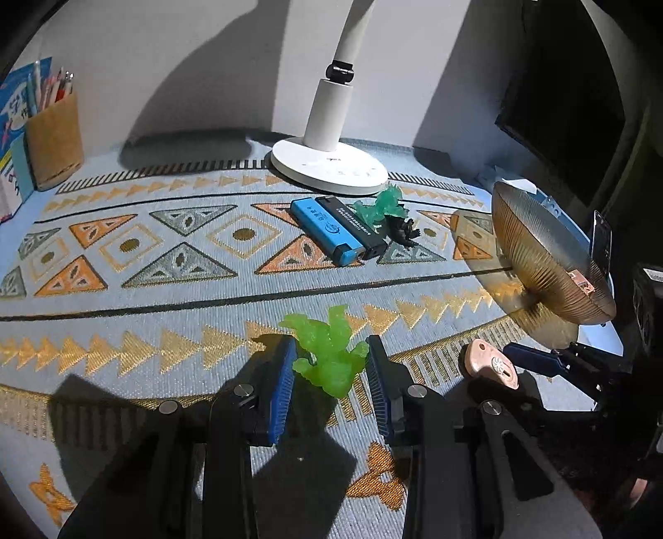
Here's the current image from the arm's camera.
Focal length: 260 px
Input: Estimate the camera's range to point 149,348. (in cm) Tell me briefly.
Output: From the viewpoint of this photo, point 149,348 is 11.6 centimetres away.
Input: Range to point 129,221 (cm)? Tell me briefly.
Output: In this image, the depth of point 129,221 is roughly 17.4 centimetres.
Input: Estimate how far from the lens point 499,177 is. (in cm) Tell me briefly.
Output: In this image, the depth of point 499,177 is roughly 47.8 centimetres.
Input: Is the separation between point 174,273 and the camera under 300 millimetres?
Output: yes
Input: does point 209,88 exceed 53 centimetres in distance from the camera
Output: no
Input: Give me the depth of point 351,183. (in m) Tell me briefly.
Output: The distance from the camera to point 351,183 is 0.269 metres.
